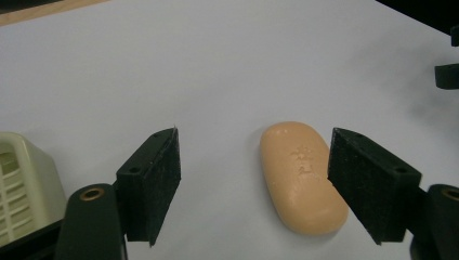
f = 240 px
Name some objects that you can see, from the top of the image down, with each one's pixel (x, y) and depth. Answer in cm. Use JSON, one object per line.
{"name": "orange soap bar", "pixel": [294, 157], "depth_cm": 17.4}
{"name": "pale green plastic basket", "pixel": [31, 192], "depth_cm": 13.9}

